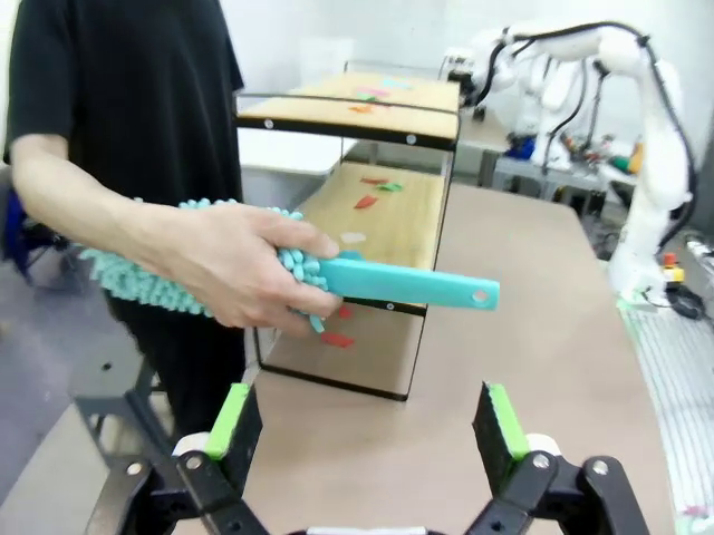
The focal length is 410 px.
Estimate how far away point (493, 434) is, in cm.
12.0
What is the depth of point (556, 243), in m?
0.892
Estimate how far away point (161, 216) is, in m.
0.269
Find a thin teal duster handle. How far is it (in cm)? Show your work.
Position in the image: (360, 279)
Edge pixels: (406, 302), (410, 269)
Apparent span = √((410 − 406)² + (302 − 269)²) = 33 px
Actual span ≈ 2.5 cm
Depth = focal length × actual span ÷ apparent span = 410 × 2.5 ÷ 33 = 31.1 cm
